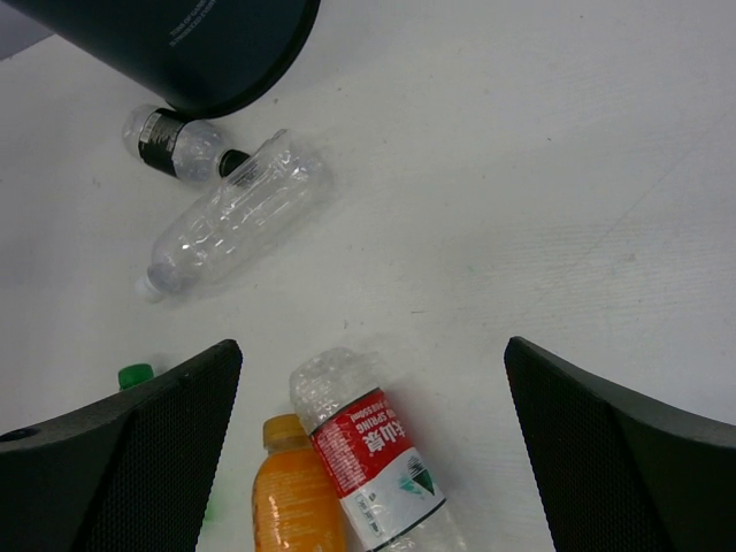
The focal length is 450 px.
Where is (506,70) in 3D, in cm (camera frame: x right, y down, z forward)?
(9.9, -16.2, 34.3)

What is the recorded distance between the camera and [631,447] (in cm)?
7.6

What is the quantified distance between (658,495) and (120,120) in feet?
2.041

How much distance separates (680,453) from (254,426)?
381 millimetres

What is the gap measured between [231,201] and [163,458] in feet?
1.016

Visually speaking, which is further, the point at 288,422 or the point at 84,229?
the point at 84,229

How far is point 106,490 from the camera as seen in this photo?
0.075 m

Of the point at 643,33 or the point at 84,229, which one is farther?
the point at 84,229

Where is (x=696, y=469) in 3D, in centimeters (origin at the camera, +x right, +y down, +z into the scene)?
(4.3, 2.5, 6.0)

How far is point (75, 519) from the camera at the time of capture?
0.068 meters

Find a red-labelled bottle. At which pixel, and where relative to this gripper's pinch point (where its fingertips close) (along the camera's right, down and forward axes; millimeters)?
(374, 454), offset (0, 92, 139)

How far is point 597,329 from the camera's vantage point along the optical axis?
295mm

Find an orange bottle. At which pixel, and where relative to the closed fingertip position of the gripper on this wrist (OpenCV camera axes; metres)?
(297,500), offset (-0.053, 0.131, 0.159)

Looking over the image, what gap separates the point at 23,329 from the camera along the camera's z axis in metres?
0.561

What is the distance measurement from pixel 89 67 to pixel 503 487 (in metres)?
0.671

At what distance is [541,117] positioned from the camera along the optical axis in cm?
32.8

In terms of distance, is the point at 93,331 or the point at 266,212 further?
the point at 93,331

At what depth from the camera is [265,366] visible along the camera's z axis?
402mm

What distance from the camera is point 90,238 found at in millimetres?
528
